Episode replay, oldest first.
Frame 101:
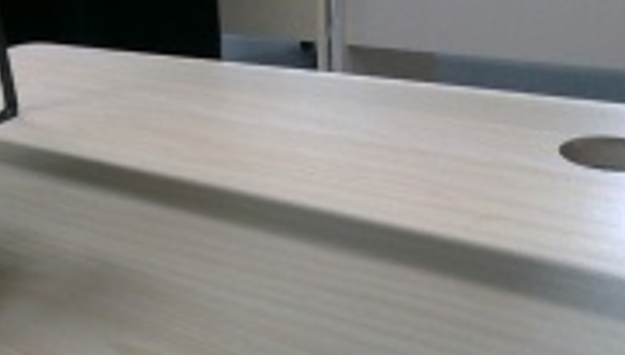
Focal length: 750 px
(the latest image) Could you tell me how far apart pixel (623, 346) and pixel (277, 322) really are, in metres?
Approximately 0.11 meters.
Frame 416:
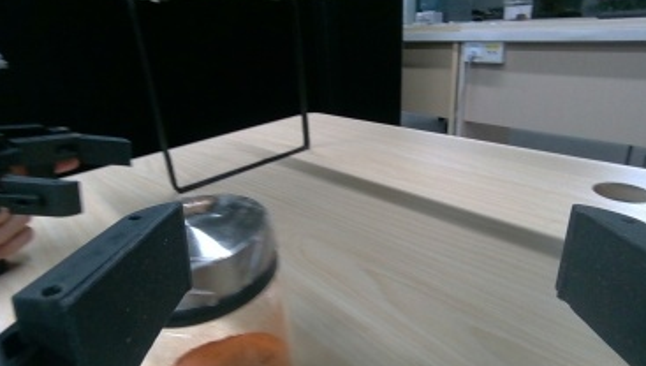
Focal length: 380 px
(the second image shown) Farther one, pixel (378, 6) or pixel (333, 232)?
Pixel (378, 6) is the farther one.
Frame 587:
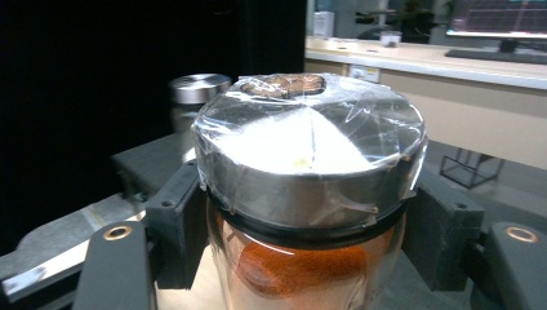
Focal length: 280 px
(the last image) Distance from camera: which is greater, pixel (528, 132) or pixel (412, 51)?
Pixel (412, 51) is the more distant one.
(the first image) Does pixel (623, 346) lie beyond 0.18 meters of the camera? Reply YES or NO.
YES
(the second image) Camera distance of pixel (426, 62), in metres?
Pixel (426, 62) sits about 1.74 meters away.
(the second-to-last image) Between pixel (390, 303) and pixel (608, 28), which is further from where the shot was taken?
Pixel (608, 28).
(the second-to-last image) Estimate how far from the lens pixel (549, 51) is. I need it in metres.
About 1.39 meters from the camera.
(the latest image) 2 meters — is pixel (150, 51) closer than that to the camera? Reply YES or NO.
YES
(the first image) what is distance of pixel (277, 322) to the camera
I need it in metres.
Its depth is about 0.26 meters.
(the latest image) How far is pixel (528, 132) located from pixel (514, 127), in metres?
~0.05 meters
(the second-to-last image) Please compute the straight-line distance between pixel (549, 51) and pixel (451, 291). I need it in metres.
Roughly 1.49 meters.
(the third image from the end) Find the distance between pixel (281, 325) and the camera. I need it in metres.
Close to 0.26 meters.
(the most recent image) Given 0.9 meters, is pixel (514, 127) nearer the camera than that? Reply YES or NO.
NO
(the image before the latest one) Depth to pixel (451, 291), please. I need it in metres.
About 0.23 meters from the camera.
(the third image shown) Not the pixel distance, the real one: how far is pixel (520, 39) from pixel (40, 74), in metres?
About 2.05 meters, straight-line.
